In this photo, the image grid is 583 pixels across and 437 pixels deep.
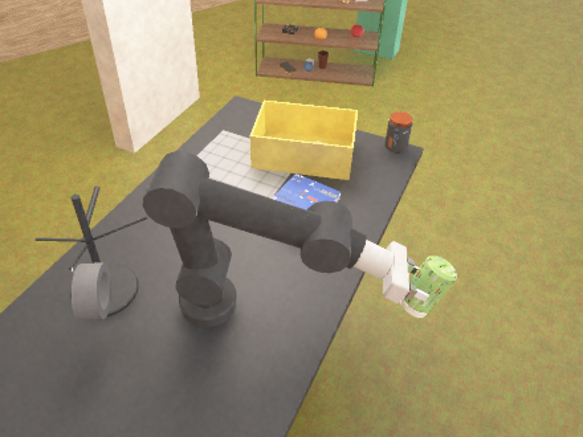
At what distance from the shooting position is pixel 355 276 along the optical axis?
51.42 inches

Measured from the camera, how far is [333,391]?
1.871 meters

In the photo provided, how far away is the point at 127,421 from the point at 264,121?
988 mm

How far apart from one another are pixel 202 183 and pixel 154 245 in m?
0.451

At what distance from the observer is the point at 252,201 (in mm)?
999

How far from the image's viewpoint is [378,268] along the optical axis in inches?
41.93

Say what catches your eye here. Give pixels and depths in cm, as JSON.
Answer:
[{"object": "jar", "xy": [431, 284], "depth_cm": 106.0}]

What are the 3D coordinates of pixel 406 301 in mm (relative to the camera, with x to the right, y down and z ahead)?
(235, 169, 1102)

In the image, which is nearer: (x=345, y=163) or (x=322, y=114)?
(x=345, y=163)

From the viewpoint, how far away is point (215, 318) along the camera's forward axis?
3.833 feet

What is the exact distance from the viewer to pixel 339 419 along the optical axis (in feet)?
5.915

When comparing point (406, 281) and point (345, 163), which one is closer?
point (406, 281)

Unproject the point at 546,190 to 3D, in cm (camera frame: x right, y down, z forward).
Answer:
(127.7, -14.5, 266.8)

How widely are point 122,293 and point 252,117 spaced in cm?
81.5

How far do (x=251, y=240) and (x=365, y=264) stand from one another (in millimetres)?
406

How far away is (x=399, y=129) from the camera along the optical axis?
1.597 meters

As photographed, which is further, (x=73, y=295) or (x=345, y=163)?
(x=345, y=163)

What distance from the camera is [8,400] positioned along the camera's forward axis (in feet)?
3.452
